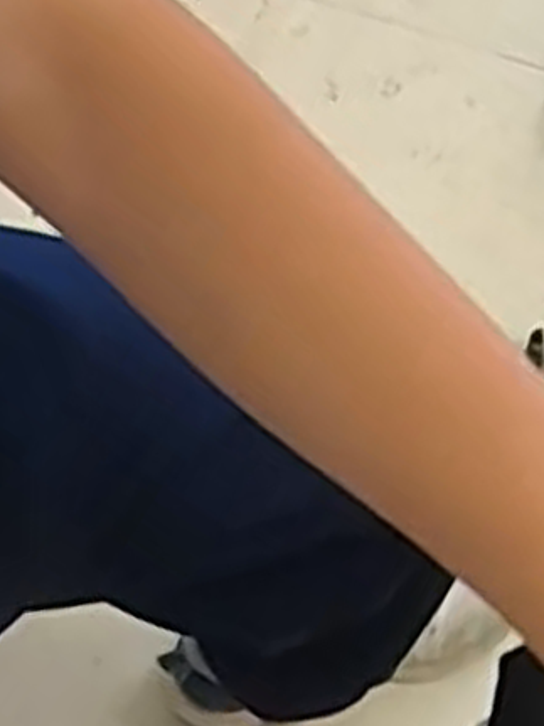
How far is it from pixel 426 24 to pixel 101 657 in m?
0.742

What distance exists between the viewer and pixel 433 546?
1.137ft

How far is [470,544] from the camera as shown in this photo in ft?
1.107

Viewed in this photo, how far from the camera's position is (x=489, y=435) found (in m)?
0.323

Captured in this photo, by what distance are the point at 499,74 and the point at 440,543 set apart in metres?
1.016

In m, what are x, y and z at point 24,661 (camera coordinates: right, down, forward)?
(-0.193, 0.232, 1.009)

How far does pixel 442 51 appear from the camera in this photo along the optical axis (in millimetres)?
1315

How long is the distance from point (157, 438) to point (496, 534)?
176mm

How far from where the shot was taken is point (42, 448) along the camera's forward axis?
0.470 metres

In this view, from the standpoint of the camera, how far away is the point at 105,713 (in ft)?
3.230

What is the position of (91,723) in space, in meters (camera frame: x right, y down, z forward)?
(-0.137, 0.273, 0.983)

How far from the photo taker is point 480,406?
32.3 centimetres

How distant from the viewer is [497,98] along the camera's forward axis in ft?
4.216

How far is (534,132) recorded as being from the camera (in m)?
1.272

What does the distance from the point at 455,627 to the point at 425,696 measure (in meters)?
0.073

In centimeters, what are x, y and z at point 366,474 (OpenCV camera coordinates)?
(2.6, 3.0, 35.1)

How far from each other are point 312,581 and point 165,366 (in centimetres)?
13.0
